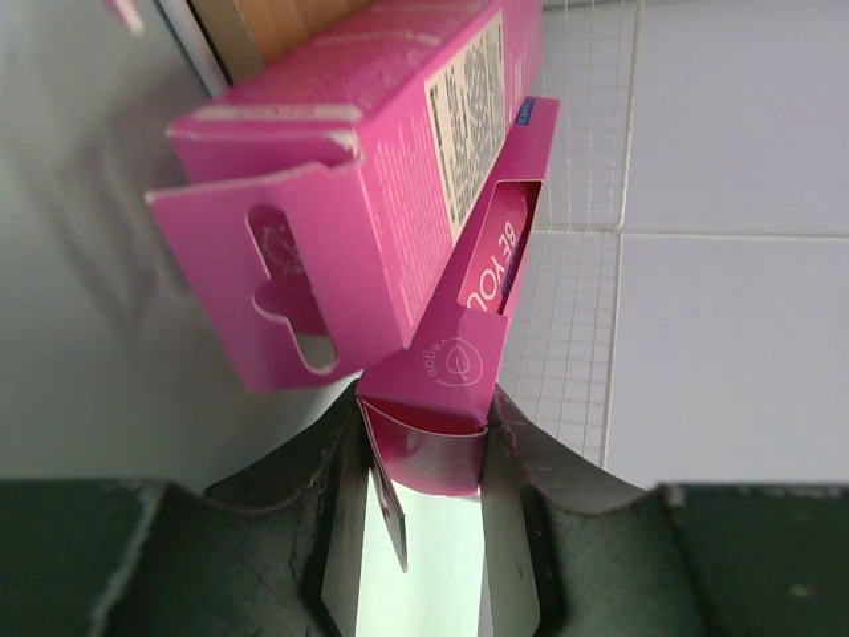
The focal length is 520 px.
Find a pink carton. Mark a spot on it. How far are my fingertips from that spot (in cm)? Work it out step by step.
Where the fingertips would meet: pixel (422, 384), depth ≈ 14.9 cm
Pink carton: pixel (340, 166), depth ≈ 6.5 cm
Forward = object depth - fingertip depth = 6.5 - 14.9 = -8.4 cm
Right of the fingertips ≈ -0.9 cm
Down from the fingertips ≈ -3.7 cm
Straight-line distance = √(forward² + right² + down²) = √((-8.4)² + (-0.9)² + (-3.7)²) = 9.2 cm
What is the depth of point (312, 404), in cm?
14.4
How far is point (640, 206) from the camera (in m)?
0.438
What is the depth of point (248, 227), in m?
0.067
